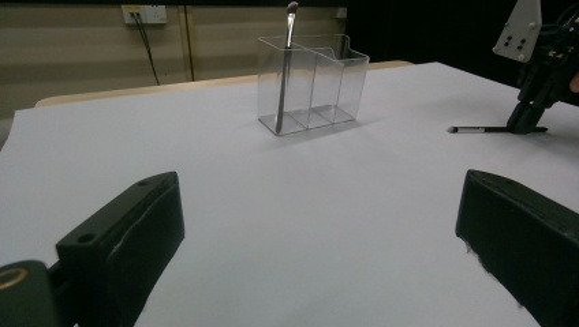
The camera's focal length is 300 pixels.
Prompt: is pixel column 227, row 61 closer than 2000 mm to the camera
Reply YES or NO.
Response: YES

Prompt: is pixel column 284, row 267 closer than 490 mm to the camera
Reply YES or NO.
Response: YES

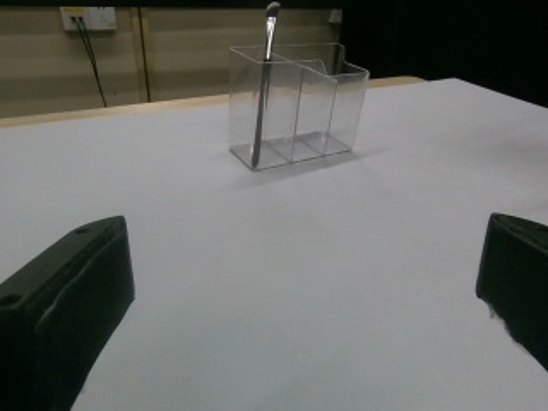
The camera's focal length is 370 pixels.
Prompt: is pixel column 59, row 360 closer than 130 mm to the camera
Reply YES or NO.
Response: YES

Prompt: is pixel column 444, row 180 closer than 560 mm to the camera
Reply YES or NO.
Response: YES

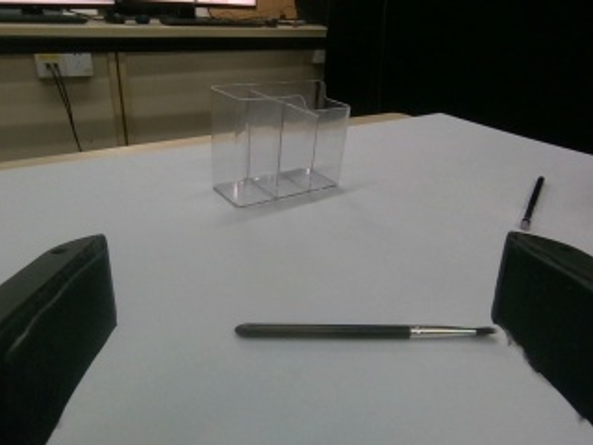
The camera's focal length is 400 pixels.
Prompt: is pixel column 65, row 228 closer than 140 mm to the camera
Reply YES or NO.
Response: NO

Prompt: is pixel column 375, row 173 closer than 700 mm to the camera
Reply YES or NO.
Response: YES

